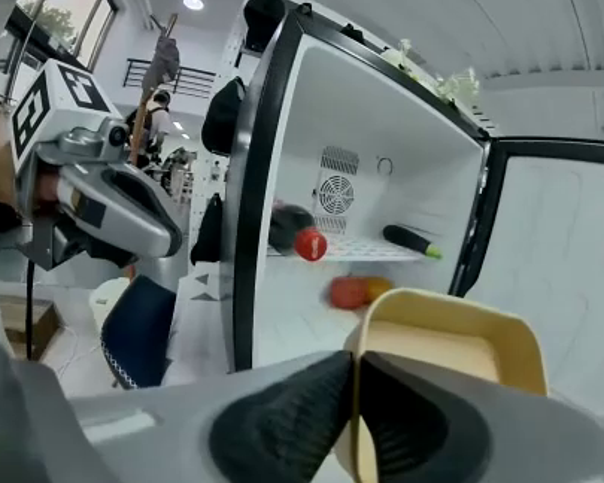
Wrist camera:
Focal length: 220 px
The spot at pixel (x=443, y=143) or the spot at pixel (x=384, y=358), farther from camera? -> the spot at pixel (x=443, y=143)
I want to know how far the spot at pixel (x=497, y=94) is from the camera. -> 178.4 cm
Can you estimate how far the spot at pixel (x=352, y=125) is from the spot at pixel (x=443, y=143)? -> 18.1 cm
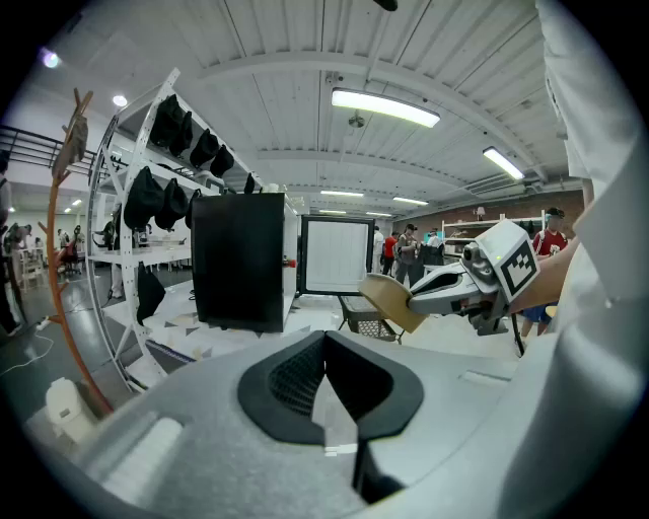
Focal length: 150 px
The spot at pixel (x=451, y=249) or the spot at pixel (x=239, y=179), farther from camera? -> the spot at pixel (x=451, y=249)
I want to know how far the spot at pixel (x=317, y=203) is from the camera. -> 476.8 cm
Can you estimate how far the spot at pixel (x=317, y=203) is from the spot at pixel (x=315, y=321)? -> 461.6 cm
